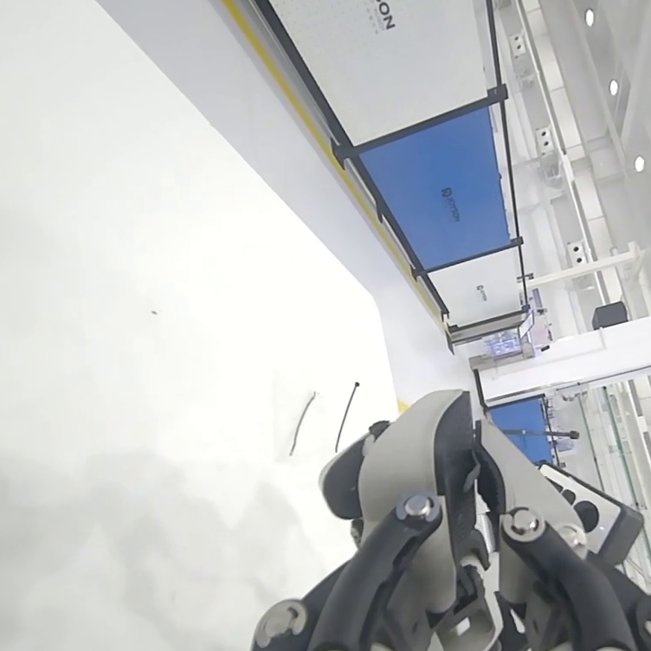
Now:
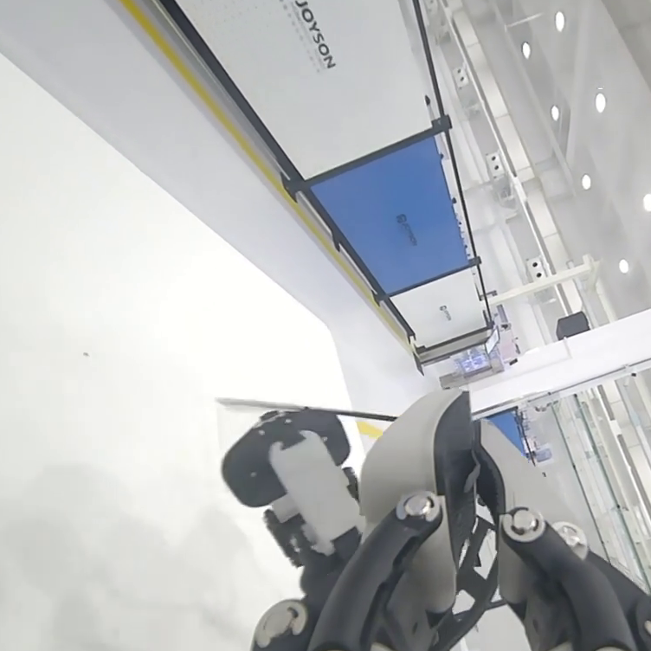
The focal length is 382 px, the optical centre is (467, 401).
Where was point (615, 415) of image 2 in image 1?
[644, 411]
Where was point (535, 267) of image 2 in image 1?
[576, 252]
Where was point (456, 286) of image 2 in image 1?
[495, 266]
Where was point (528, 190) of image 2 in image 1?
[577, 169]
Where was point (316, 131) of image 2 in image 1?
[369, 96]
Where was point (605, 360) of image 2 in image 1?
[640, 354]
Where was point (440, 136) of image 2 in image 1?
[494, 107]
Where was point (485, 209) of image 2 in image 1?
[530, 187]
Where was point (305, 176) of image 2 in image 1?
[354, 142]
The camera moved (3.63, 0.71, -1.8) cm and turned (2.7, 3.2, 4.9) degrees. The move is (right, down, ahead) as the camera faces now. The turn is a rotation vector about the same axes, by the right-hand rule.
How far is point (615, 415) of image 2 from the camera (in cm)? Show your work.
In image 1: (644, 411)
Lens distortion: small
With the camera's turn undone = (644, 411) rotated by (-2.7, -3.2, -4.9) degrees = (620, 415)
Parallax in x = 620 - 615 = 5 px, too small to triangulate
Depth ~ 454.0 cm
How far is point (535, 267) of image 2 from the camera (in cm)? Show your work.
In image 1: (576, 252)
Lens distortion: small
With the camera's turn undone = (576, 252) rotated by (-2.7, -3.2, -4.9) degrees = (540, 267)
Parallax in x = 540 - 535 = 5 px, too small to triangulate
Depth ~ 425.8 cm
